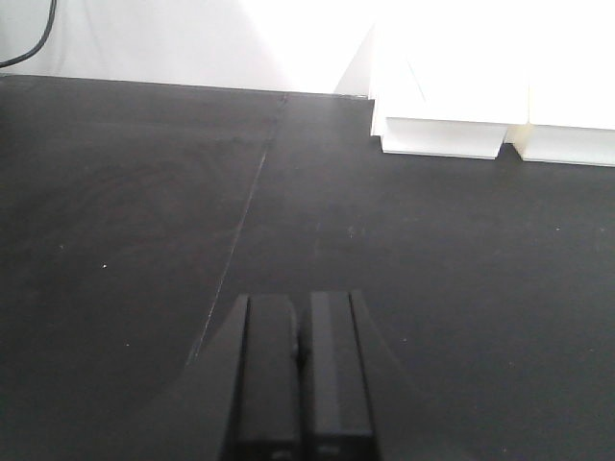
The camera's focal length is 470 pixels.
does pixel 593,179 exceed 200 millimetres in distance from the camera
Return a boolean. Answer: True
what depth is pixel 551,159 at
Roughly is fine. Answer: ~54 centimetres
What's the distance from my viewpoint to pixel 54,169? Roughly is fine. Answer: ~49 centimetres
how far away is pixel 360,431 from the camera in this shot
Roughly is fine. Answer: ~7 centimetres
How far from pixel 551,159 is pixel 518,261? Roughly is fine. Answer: ~21 centimetres
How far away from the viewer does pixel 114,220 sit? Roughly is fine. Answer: ~42 centimetres
